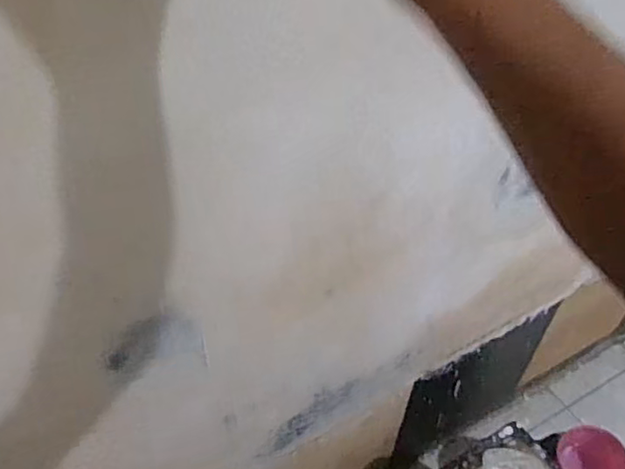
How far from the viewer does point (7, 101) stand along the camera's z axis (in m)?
0.424

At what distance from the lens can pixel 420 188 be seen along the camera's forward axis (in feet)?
2.407

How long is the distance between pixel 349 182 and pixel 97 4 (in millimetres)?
322

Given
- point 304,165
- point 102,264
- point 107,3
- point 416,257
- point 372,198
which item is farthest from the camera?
point 416,257

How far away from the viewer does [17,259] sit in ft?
1.633

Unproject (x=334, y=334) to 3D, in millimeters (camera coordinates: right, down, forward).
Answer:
(31, 141, 864)

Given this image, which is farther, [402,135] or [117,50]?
[402,135]

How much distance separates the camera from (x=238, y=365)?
0.783 metres

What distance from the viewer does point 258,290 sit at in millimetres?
709

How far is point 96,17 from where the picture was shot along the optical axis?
0.423 meters

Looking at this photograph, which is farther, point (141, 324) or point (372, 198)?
point (372, 198)

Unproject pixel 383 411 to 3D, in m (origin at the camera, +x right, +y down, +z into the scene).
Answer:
(0.135, 0.338, 1.166)

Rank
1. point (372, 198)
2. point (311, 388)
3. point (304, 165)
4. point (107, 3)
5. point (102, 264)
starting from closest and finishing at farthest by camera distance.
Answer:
point (107, 3)
point (102, 264)
point (304, 165)
point (372, 198)
point (311, 388)

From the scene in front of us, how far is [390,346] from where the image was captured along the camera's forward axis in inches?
39.23

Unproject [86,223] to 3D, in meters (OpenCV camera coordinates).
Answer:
(-0.180, -0.007, 0.505)

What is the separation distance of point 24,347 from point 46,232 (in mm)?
133

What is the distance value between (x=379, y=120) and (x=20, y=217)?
340 millimetres

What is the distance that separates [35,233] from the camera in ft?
1.610

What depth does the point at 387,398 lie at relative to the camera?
3.737 feet

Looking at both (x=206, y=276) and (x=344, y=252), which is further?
(x=344, y=252)

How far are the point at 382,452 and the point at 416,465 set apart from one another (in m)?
0.166

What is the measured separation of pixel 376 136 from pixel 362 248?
16.0 cm

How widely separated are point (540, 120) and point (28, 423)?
0.586 meters
